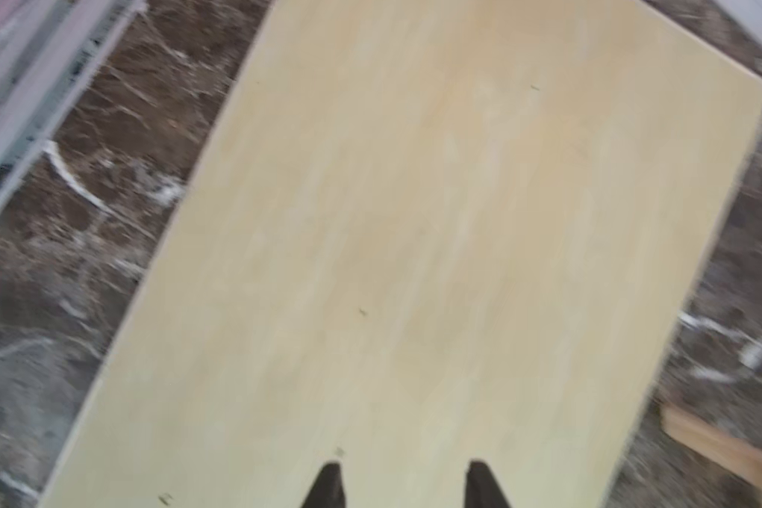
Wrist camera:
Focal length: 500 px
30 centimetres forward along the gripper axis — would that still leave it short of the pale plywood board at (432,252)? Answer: Nope.
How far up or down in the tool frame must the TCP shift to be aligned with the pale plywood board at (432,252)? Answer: 6.7 centimetres down.
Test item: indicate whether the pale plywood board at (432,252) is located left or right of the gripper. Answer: Right.
